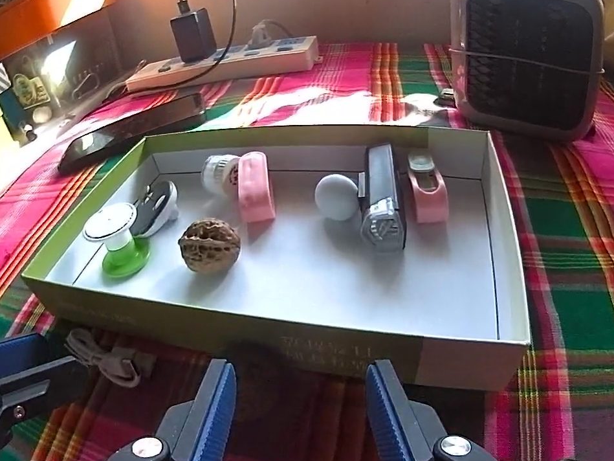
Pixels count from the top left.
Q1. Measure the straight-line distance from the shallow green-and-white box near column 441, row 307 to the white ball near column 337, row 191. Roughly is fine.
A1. roughly 8 cm

